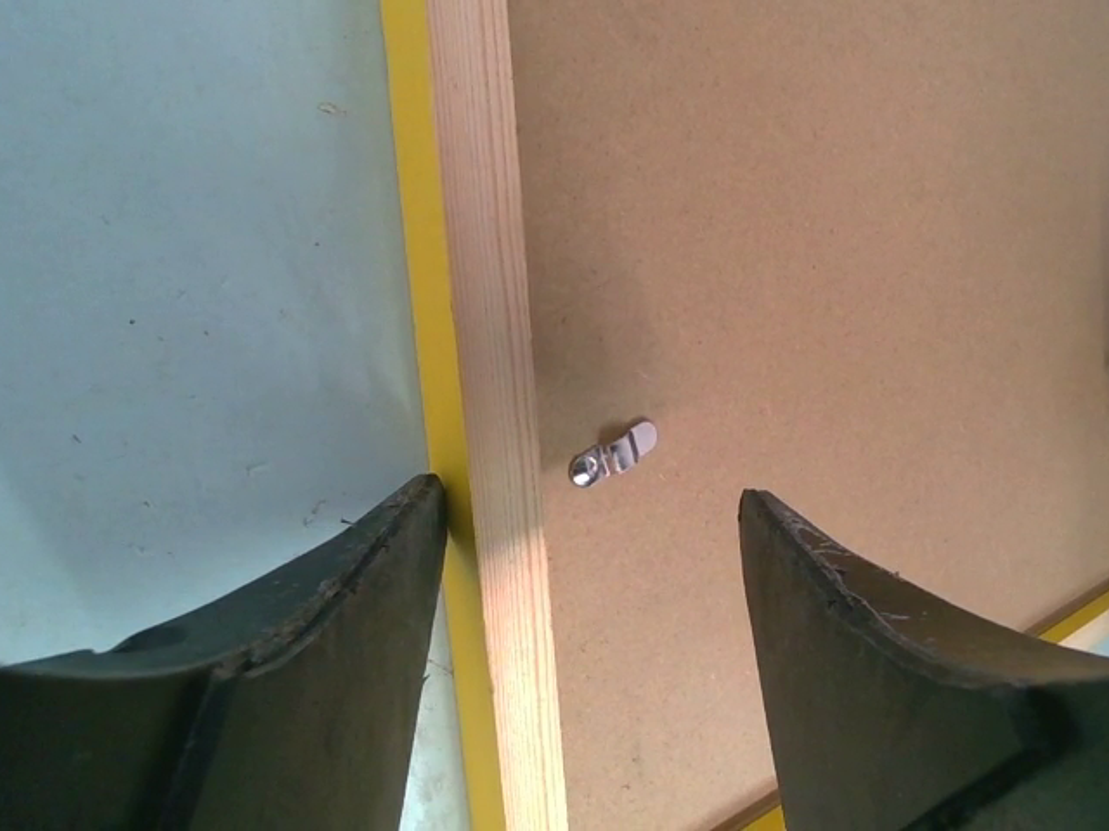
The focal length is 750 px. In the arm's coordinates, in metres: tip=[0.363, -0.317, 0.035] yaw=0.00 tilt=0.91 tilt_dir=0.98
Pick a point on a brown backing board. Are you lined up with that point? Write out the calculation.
Brown backing board: at (846, 182)
Going straight down, the gripper lands at: (554, 488)
Error right in the picture ≈ 0.092 m
Error up in the picture ≈ 0.072 m
Picture right, in the arm's axes = (cos(yaw), sin(yaw)) = (cos(0.00), sin(0.00)) = (1.000, 0.000)
Picture up, in the arm's axes = (-sin(yaw), cos(yaw)) = (0.000, 1.000)
Move = error right * picture right + error up * picture up = 0.092 * (1.000, 0.000) + 0.072 * (0.000, 1.000) = (0.092, 0.072) m
Target = tip + move = (0.363, -0.317) + (0.092, 0.072) = (0.455, -0.245) m
Length of the move = sqrt(0.092^2 + 0.072^2) = 0.117 m
Lined up (within 0.02 m)? 0.117 >= 0.02, so no
